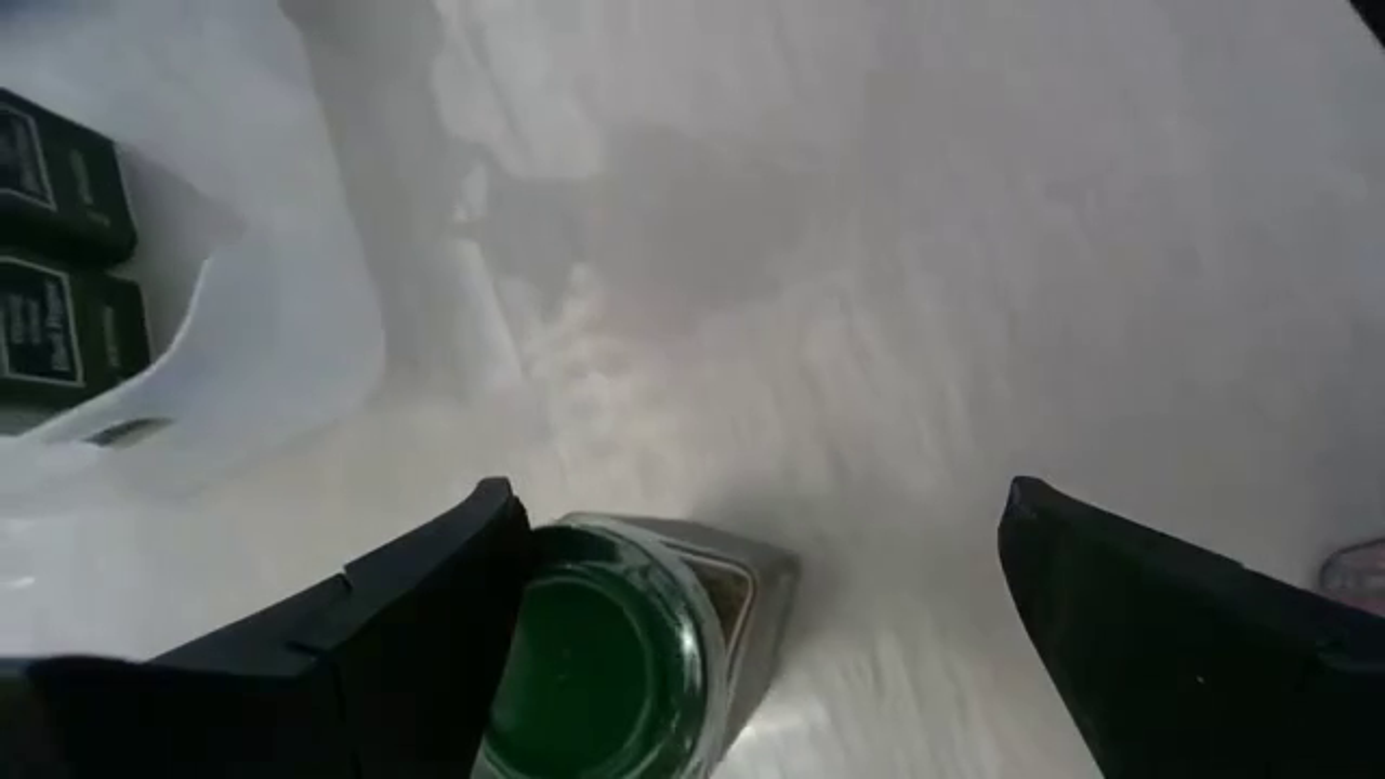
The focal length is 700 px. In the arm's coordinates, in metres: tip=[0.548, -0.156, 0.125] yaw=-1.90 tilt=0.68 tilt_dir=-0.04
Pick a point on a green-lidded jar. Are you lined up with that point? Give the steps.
Green-lidded jar: at (617, 706)
Spot straight below the gripper: (810, 560)
Error right in the image ≈ -0.017 m
Error up in the image ≈ -0.025 m
Image right, in the arm's axes = (cos(yaw), sin(yaw)) = (cos(-1.90), sin(-1.90)) = (-0.323, -0.946)
Image up, in the arm's axes = (-sin(yaw), cos(yaw)) = (0.946, -0.323)
Move = error right * image right + error up * image up = -0.017 * (-0.323, -0.946) + (-0.025) * (0.946, -0.323) = (-0.018, 0.024) m
Target = tip + move = (0.548, -0.156) + (-0.018, 0.024) = (0.530, -0.132) m
Length of the move = sqrt((-0.018)^2 + 0.024^2) = 0.030 m
Lined up (within 0.02 m)? 0.030 >= 0.02, so no
